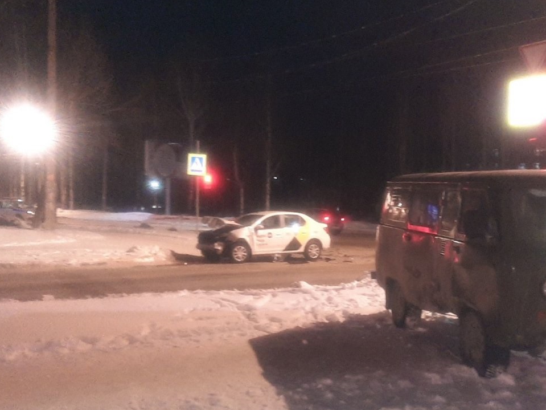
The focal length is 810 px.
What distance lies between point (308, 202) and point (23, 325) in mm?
65457

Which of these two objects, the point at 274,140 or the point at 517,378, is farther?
the point at 274,140

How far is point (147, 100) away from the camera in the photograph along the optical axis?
5827cm

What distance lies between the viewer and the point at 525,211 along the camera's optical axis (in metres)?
7.34

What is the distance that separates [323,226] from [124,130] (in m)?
42.2

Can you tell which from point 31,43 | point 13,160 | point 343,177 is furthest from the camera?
point 343,177

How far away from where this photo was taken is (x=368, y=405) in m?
6.88

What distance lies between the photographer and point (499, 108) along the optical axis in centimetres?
5243

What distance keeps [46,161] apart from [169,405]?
25676 millimetres

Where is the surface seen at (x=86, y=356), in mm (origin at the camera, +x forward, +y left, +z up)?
(8640, 1967, -1601)

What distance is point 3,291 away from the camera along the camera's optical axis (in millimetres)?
15897

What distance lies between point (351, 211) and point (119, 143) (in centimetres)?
2187

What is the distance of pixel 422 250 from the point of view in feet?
29.7

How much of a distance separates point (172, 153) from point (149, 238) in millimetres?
19821

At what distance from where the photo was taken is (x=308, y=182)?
76.1 m

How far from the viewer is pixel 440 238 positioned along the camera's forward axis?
336 inches

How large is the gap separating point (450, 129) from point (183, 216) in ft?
76.2

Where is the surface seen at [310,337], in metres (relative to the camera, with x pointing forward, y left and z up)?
(9.72, -0.45, -1.59)

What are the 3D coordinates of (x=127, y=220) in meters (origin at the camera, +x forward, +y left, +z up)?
(47.94, 8.42, -0.92)

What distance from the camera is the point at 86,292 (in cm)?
1548

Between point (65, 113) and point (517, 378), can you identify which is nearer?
point (517, 378)

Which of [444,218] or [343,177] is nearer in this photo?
[444,218]

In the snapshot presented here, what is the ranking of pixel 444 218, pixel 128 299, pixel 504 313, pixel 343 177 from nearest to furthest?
1. pixel 504 313
2. pixel 444 218
3. pixel 128 299
4. pixel 343 177
